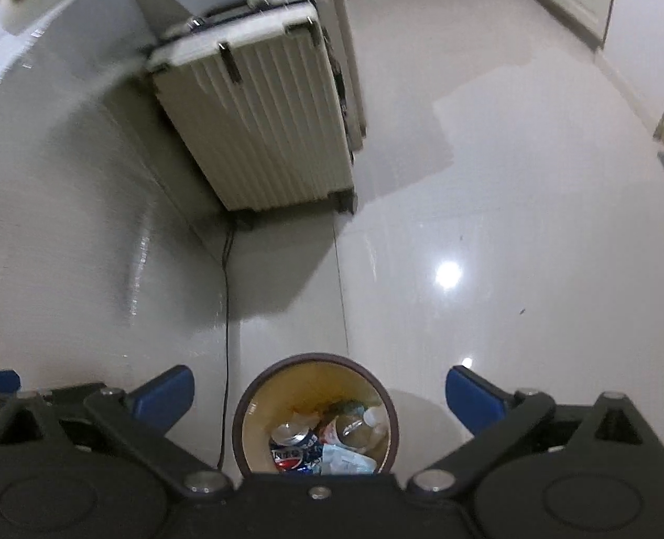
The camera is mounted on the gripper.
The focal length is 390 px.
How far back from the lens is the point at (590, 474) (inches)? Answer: 2 in
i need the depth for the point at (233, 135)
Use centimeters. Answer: 77 cm
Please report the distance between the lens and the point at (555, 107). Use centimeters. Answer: 108 cm
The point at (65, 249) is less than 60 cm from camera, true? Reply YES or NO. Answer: YES
